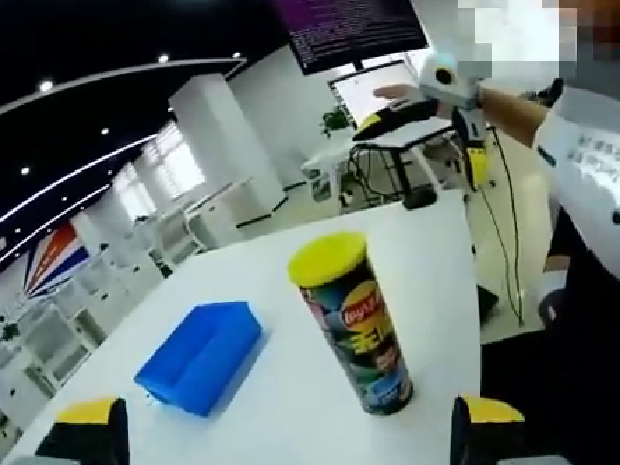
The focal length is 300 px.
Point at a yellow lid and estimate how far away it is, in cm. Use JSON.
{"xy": [327, 257], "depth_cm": 24.0}
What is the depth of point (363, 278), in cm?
22.9
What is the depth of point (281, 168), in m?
5.29
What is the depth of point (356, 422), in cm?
31.0
